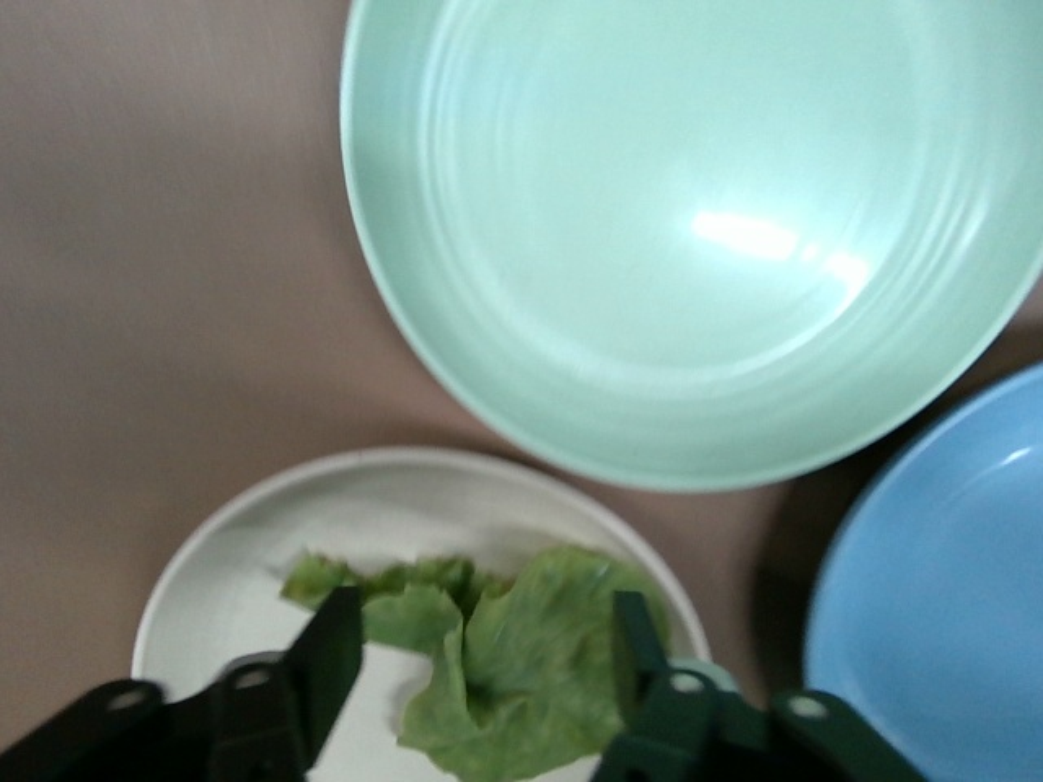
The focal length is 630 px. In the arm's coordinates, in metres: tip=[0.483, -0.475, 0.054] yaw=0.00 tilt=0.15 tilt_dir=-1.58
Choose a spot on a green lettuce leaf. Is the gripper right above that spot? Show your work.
Green lettuce leaf: at (506, 652)
Where the gripper would land: (496, 543)
Gap right in the image ≈ 0.003 m
Gap up in the image ≈ -0.038 m
Image right, in the arm's axes = (cos(yaw), sin(yaw)) = (cos(0.00), sin(0.00)) = (1.000, 0.000)
Image up, in the arm's axes = (-sin(yaw), cos(yaw)) = (0.000, 1.000)
Move = gap right * image right + gap up * image up = 0.003 * (1.000, 0.000) + (-0.038) * (0.000, 1.000) = (0.003, -0.038) m
Target = tip + move = (0.483, -0.475) + (0.003, -0.038) = (0.486, -0.513) m
Distance to move = sqrt(0.003^2 + (-0.038)^2) = 0.038 m
Lined up (within 0.02 m)? 0.038 >= 0.02, so no
